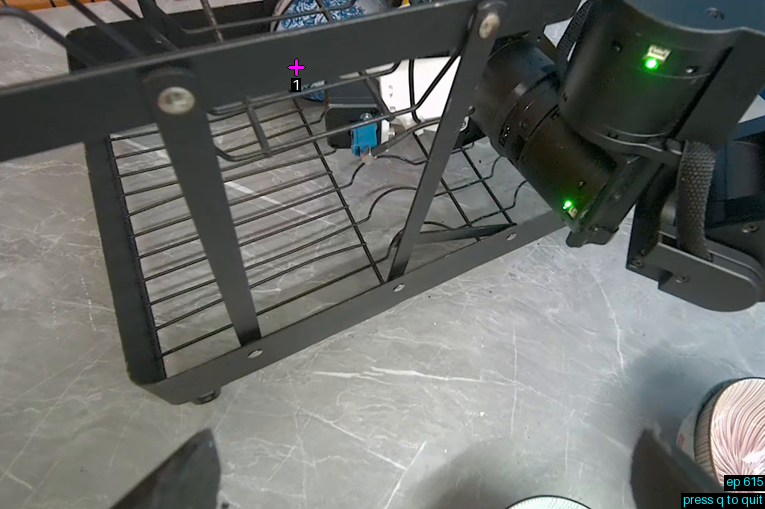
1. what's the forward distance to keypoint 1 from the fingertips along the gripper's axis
0.063m.
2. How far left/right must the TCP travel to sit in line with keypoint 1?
Left: 0.035m.
